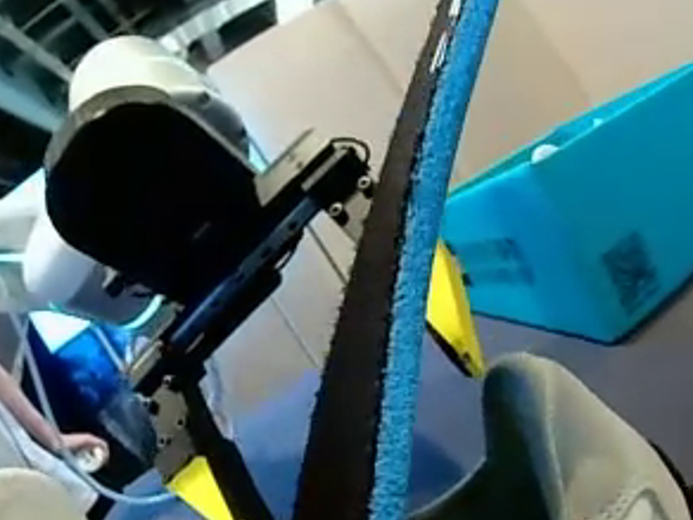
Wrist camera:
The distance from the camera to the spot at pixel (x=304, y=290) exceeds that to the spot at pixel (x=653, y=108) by 1.7 meters.
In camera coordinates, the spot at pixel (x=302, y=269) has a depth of 2.0 meters.
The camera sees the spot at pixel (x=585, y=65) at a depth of 2.1 meters.
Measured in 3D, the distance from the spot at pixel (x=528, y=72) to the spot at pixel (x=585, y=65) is 0.3 meters.
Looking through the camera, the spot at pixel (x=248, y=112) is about 2.0 meters away.
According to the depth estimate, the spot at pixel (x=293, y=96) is 2.0 meters from the camera.
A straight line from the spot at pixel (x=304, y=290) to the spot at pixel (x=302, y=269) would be 0.1 meters long.
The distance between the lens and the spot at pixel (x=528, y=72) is 2.1 meters.
